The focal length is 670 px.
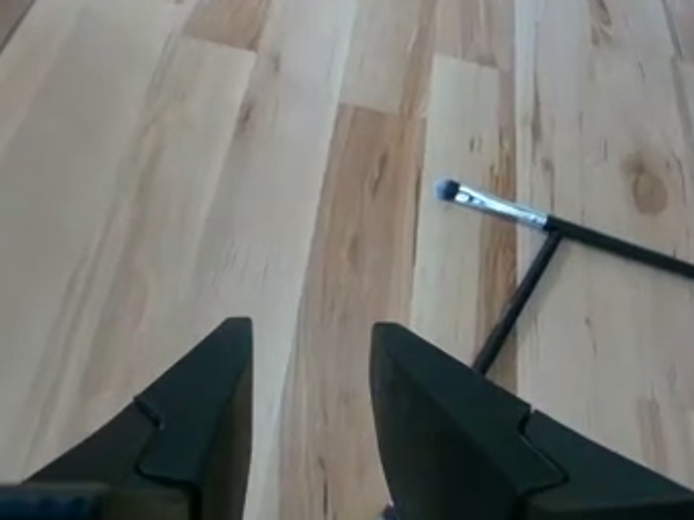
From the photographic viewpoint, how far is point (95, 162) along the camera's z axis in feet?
0.884

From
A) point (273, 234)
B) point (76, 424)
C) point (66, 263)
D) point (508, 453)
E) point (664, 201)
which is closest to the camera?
point (508, 453)

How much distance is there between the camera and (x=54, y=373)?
22.2cm

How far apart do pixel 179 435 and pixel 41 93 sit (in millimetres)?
262

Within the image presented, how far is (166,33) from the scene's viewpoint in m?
0.316

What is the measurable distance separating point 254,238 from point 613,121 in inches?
7.92

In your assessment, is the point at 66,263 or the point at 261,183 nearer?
the point at 66,263

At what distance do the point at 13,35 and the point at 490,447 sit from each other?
31.0cm

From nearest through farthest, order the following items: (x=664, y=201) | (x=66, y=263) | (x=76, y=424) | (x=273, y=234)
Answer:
(x=76, y=424) → (x=66, y=263) → (x=273, y=234) → (x=664, y=201)

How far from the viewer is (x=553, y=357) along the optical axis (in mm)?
275

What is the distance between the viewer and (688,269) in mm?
310

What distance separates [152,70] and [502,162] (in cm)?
17.0

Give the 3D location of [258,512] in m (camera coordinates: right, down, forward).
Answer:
(-0.029, 0.083, 0.218)

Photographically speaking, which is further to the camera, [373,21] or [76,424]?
[373,21]

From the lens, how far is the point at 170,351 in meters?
0.237

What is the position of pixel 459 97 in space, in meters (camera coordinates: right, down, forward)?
(0.055, -0.081, 0.339)

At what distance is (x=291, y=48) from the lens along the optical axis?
33.0 centimetres

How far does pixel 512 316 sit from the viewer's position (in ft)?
0.907

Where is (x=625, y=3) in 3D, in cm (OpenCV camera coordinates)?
(16.2, -15.2, 41.1)

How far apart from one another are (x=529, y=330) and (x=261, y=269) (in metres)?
0.110

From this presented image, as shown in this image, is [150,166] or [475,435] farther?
[150,166]

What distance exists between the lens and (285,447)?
9.06 inches

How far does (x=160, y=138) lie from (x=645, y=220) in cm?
22.5
